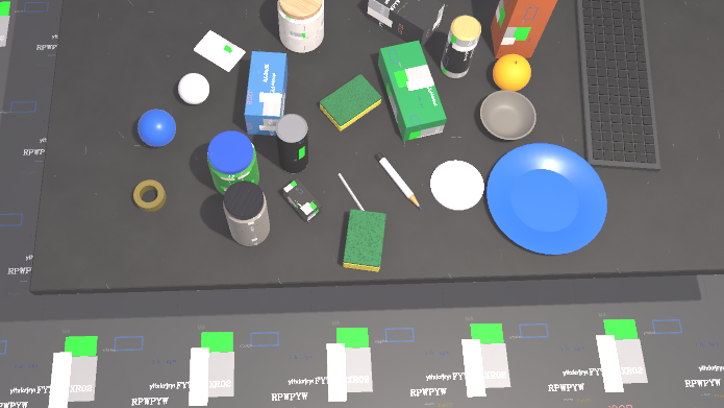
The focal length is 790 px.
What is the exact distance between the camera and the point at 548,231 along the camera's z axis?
138.2 cm

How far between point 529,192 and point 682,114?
0.340 meters

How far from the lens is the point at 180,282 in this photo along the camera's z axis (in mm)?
1317

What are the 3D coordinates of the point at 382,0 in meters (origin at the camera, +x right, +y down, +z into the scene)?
(0.039, -0.379, 1.466)

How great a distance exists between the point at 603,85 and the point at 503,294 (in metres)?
0.809

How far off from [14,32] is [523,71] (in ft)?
5.482

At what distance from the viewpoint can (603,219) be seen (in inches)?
54.41

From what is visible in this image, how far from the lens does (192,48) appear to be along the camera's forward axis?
1485mm

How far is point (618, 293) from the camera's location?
7.085ft

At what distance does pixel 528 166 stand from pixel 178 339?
1082 mm

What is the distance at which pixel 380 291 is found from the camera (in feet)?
6.972

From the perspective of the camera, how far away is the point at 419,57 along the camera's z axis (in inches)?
56.65

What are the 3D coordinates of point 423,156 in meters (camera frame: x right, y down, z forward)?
(0.111, -0.086, 1.427)

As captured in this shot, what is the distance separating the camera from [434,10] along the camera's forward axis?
146.3 cm

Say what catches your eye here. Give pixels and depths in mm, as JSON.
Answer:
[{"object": "sponge", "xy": [350, 102], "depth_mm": 1432}, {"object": "can", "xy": [292, 143], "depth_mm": 1283}, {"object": "jar", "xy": [231, 160], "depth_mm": 1278}]
